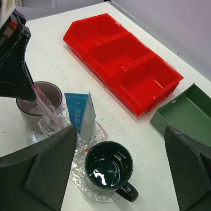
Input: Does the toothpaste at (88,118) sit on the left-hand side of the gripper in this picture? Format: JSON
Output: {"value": true}
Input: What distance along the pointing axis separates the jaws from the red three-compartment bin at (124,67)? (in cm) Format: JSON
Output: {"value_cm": 31.5}
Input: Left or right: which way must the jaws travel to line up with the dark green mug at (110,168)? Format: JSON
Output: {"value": "left"}
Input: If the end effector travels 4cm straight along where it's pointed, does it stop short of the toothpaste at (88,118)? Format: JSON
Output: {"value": true}
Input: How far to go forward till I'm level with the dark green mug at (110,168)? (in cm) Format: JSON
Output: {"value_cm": 6.7}
